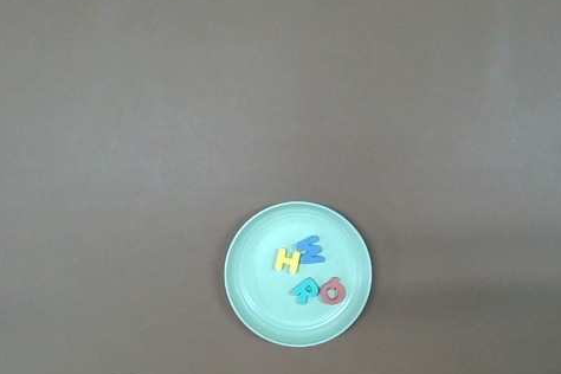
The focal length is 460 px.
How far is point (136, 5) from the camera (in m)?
0.607
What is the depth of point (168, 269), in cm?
64.1
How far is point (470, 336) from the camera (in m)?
0.653
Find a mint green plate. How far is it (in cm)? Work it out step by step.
Position in the image: (262, 297)
Edge pixels: (225, 273), (371, 273)
Size in the image = 371 - 225 = 146 px
True size: about 19.7 cm
Depth = focal length * true size / size in the image = 460 * 19.7 / 146 = 62.1 cm
